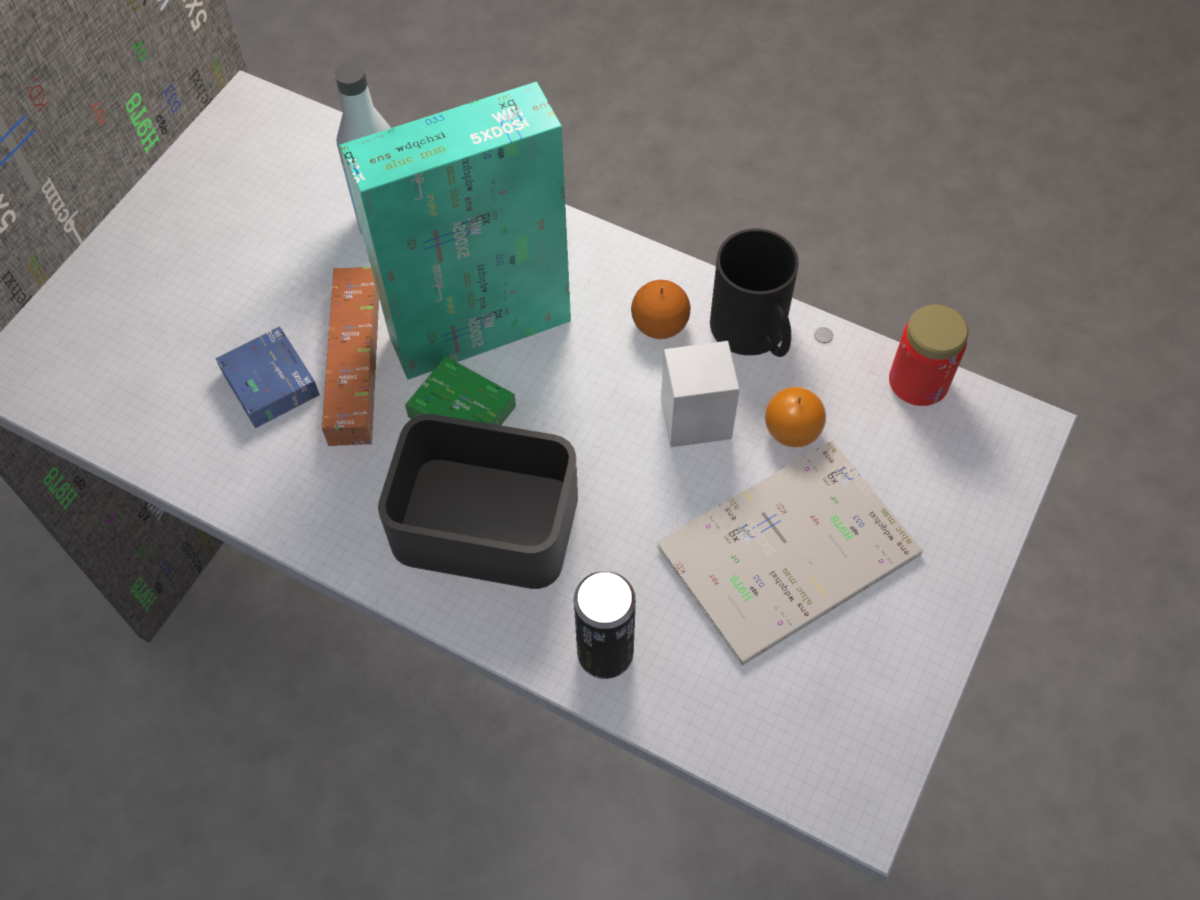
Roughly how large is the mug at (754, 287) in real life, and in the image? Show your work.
Real size ≈ 13.3 cm
Edge pixels: (748, 355), (760, 229)
Size in the image = √((760 − 748)² + (355 − 229)²) = 127 px
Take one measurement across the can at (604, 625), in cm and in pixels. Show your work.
Real size ≈ 5.0 cm
Edge pixels: (575, 625), (634, 625)
Size in the image = 634 − 575 = 59 px
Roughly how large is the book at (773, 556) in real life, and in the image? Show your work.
Real size ≈ 21.4 cm
Edge pixels: (698, 604), (875, 494)
Size in the image = √((875 − 698)² + (604 − 494)²) = 208 px
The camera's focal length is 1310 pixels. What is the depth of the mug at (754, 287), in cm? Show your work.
Distance from the camera = focal length × real size / size in the image = 1310 × 13.3 / 127 = 137.2 cm
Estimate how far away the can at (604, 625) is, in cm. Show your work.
Distance from the camera = focal length × real size / size in the image = 1310 × 5.0 / 59 = 111.0 cm
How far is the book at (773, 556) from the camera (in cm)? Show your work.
Distance from the camera = focal length × real size / size in the image = 1310 × 21.4 / 208 = 134.8 cm
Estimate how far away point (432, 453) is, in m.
1.318
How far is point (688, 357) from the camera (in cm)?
127.7
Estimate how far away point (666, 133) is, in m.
2.495
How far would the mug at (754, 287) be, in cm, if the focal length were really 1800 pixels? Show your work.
Distance from the camera = focal length × real size / size in the image = 1800 × 13.3 / 127 = 188.5 cm
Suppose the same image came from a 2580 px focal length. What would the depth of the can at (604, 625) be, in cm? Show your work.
Distance from the camera = focal length × real size / size in the image = 2580 × 5.0 / 59 = 218.6 cm
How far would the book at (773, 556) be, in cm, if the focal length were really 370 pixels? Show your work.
Distance from the camera = focal length × real size / size in the image = 370 × 21.4 / 208 = 38.1 cm
